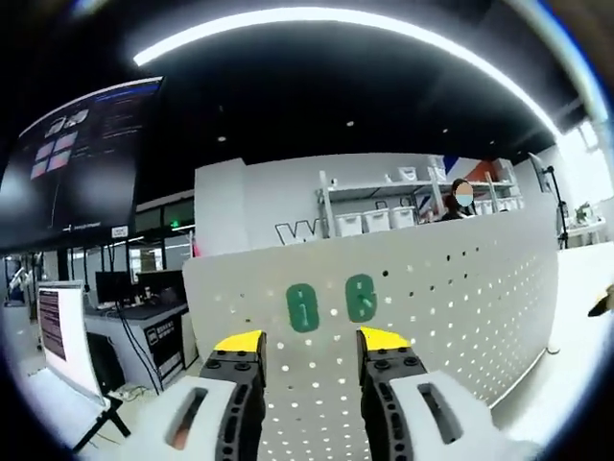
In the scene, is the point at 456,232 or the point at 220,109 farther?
the point at 220,109

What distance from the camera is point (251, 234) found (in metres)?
2.68

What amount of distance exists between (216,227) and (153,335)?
1.58 m

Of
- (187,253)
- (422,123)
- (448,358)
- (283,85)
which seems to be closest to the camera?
(448,358)

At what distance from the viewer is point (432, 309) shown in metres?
0.17

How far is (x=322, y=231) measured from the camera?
8.961 feet

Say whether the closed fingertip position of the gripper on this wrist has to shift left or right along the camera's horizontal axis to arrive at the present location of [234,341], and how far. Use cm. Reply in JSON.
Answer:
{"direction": "left", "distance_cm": 3.6}

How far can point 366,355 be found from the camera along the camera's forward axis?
7.7cm

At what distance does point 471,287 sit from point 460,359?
0.09 meters

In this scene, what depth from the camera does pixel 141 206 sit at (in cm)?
297.9

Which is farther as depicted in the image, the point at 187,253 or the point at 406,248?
the point at 187,253

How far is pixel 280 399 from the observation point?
0.521 feet

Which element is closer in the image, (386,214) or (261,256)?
(261,256)

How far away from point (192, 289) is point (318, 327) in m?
0.12

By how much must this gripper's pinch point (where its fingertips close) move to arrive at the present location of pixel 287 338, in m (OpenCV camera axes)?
(-0.017, 0.042, 0.042)

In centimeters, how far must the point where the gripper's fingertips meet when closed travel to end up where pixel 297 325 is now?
5.2

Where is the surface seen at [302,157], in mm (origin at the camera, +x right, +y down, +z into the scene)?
(-90, -1199, 2930)

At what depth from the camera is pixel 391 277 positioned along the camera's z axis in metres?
0.17

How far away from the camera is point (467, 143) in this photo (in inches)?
104.63

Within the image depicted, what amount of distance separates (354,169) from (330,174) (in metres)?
0.39

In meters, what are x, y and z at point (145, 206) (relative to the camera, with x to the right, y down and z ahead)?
(-3.176, -0.585, 2.984)

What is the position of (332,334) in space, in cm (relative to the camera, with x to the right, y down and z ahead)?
(2.1, 8.8, 16.7)

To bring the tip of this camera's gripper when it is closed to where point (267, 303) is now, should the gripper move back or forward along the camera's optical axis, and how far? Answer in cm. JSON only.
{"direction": "forward", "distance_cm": 4.5}

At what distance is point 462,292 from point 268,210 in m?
2.71

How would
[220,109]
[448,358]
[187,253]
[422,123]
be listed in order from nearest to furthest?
1. [448,358]
2. [220,109]
3. [422,123]
4. [187,253]

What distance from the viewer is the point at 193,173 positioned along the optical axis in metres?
2.73

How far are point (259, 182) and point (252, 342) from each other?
9.603 feet
